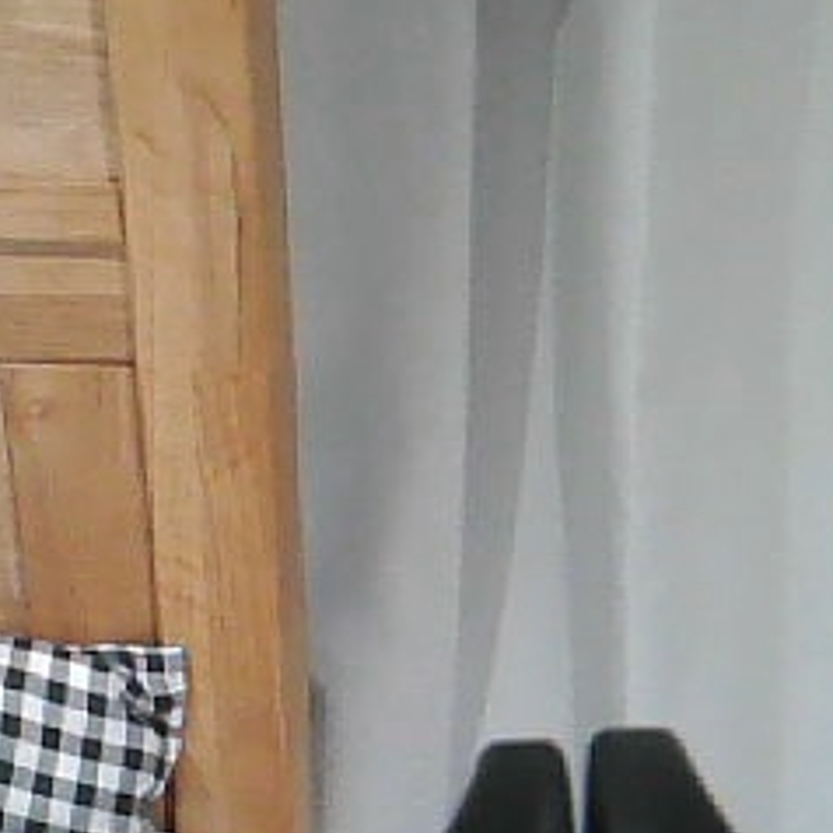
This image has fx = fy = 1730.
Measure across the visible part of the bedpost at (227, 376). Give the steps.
Real size ≈ 7.1 cm
Opposite edges: (138, 383), (291, 372)
Apparent size = √((291 − 138)² + (383 − 372)²) = 153 px
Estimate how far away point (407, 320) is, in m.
0.93
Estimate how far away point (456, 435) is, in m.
0.95
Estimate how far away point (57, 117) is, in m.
0.77
